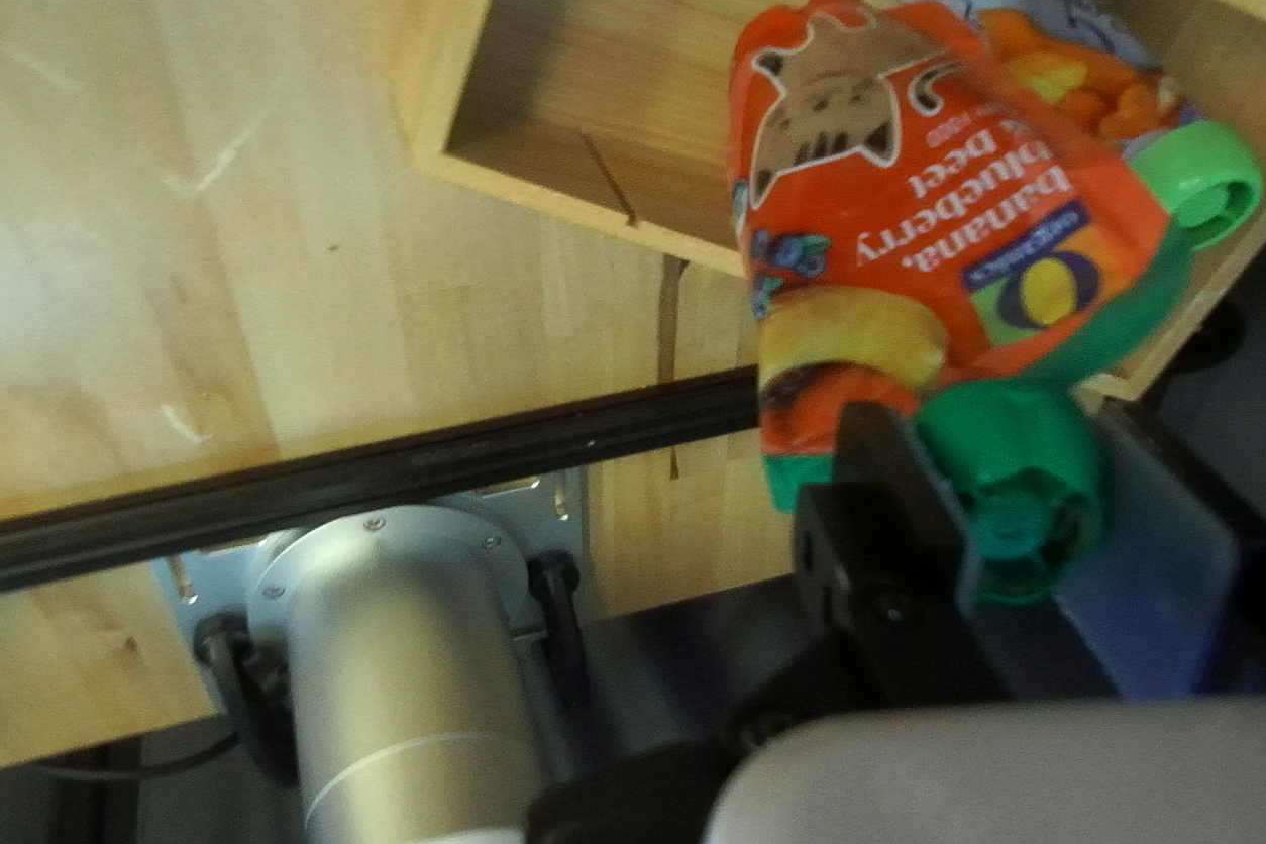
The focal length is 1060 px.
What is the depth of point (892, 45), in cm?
22.1
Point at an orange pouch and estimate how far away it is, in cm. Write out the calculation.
Location: (951, 225)
Edges: (737, 231), (1139, 180)
Apparent size = sqrt((1139 - 737)^2 + (231 - 180)^2) = 405 px
True size ≈ 7.4 cm
Distance = focal length * true size / apparent size = 1060 * 7.4 / 405 = 19.4 cm
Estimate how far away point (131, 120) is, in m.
0.329
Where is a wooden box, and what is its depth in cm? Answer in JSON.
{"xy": [567, 55], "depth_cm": 34.4}
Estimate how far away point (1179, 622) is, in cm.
13.2
